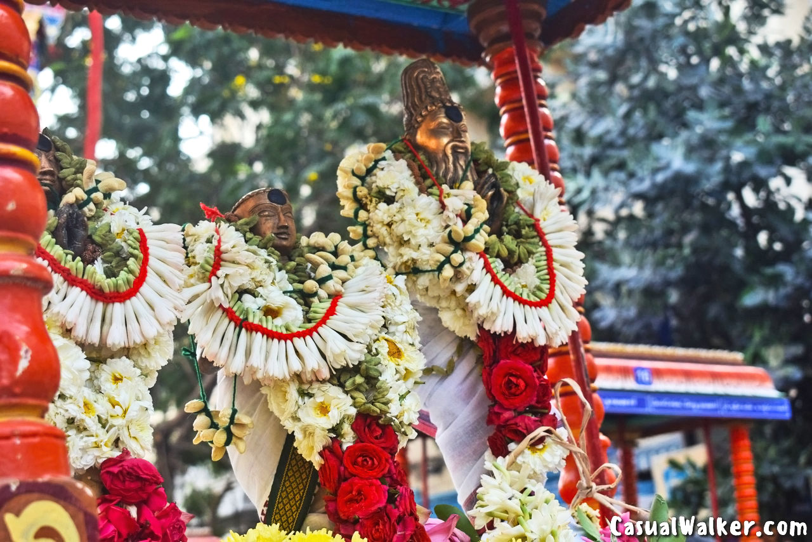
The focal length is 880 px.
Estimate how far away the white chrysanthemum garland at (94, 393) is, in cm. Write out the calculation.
Opposite edges: (74, 342), (74, 473)
Actual span ≈ 28.2 cm
Span in the image = 473 - 342 = 131 px
Distance = focal length × actual span / span in the image = 880 × 28.2 / 131 = 189.4 cm
